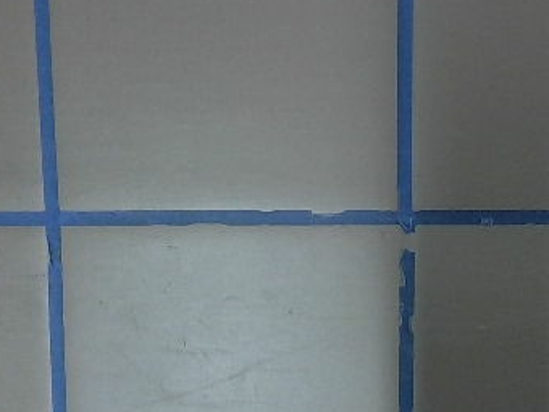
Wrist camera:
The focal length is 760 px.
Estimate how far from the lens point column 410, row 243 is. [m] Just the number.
0.497
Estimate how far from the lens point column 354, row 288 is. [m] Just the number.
0.504
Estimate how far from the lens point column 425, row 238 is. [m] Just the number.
0.496
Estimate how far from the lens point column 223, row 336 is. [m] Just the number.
0.517
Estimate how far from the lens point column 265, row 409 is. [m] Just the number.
0.518
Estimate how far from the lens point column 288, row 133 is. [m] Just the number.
0.500
